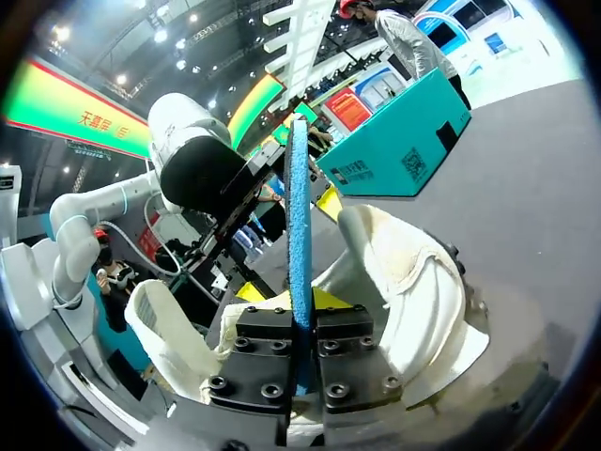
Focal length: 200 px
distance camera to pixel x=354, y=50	601.6 cm
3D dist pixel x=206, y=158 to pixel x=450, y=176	31.8 cm
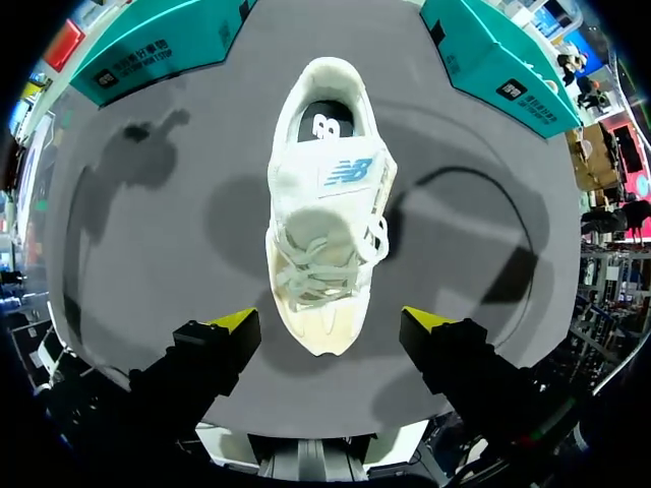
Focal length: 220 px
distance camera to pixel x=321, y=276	15.9 cm
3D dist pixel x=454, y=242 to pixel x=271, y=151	26.9 cm
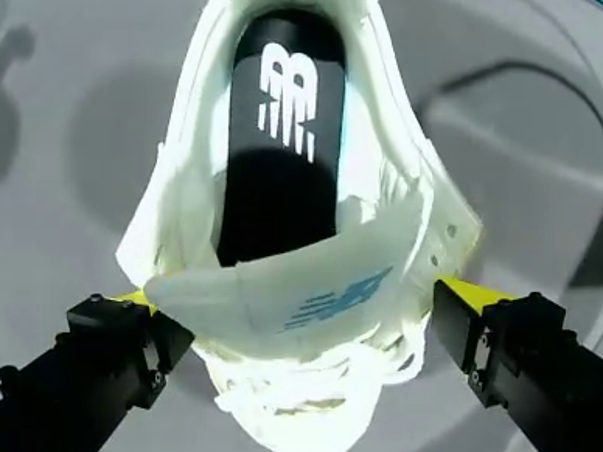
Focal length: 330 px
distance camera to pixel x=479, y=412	25.0 cm
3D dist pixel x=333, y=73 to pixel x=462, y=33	13.7 cm
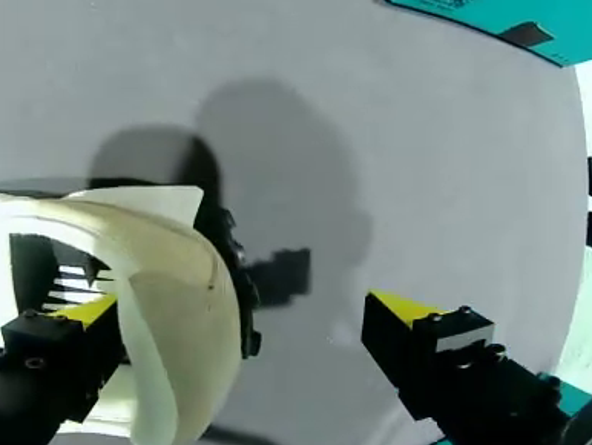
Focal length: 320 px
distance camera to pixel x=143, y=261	7.5 cm
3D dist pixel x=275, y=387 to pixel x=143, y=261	15.8 cm
